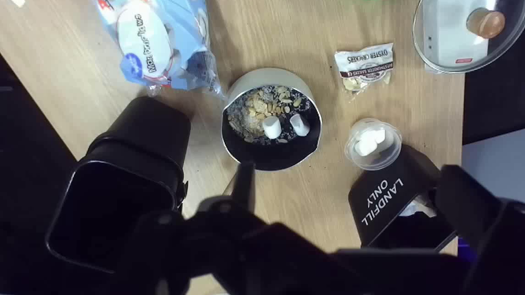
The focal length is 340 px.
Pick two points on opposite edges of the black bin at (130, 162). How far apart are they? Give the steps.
Real span ≈ 25.3 cm
Edge pixels: (86, 266), (169, 107)
Apparent span = √((169 - 86)² + (266 - 107)²) = 179 px
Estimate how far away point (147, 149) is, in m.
0.421
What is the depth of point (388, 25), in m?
0.550
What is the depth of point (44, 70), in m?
0.528
